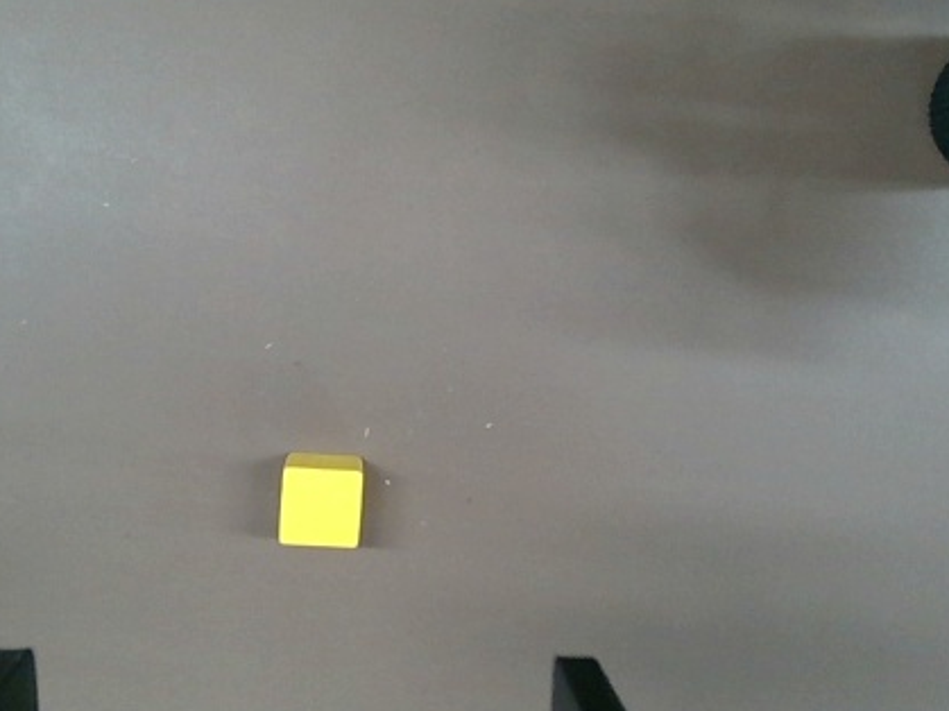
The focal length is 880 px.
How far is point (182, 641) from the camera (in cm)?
60.6
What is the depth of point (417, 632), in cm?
60.3
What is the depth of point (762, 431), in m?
0.587
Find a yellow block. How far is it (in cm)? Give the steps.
Location: (322, 485)
Endpoints: (280, 498), (362, 502)
Apparent size = √((362 − 280)² + (502 − 498)²) = 82 px
Real size ≈ 5.0 cm
Depth = focal length × real size / apparent size = 880 × 5.0 / 82 = 53.7 cm
